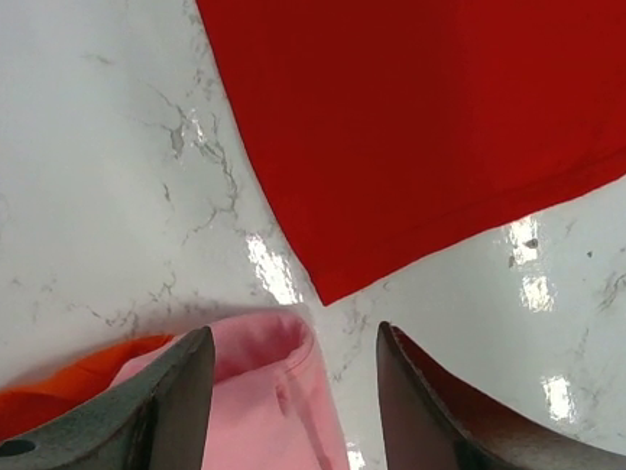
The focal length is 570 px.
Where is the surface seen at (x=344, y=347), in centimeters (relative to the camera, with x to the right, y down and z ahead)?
(1.4, 5.2, 25.8)

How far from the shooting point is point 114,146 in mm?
224

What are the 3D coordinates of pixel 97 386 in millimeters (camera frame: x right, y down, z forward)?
(-92, 65, 236)

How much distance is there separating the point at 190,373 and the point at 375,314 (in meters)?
0.151

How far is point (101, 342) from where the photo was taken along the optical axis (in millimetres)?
248

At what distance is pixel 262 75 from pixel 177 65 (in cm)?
3.2

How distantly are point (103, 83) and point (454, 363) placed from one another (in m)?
0.194

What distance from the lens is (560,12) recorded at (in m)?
0.219

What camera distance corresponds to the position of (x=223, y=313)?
0.248 m

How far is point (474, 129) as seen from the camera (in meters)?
0.230

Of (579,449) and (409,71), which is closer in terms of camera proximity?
(579,449)

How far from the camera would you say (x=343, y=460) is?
0.885 ft

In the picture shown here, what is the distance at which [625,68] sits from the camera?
0.747 feet

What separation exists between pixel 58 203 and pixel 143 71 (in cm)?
6.4

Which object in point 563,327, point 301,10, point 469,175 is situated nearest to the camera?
point 301,10

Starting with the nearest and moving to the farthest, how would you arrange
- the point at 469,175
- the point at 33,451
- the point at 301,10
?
the point at 33,451
the point at 301,10
the point at 469,175

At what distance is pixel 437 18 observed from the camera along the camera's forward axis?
0.711 feet

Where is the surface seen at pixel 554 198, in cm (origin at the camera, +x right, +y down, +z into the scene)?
(10.1, -1.5, 23.9)

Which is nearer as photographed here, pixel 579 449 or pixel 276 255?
pixel 579 449

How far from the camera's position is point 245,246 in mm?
240

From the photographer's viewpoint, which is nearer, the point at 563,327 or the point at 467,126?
the point at 467,126

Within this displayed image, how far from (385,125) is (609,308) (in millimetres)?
137

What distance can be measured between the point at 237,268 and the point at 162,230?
35 mm
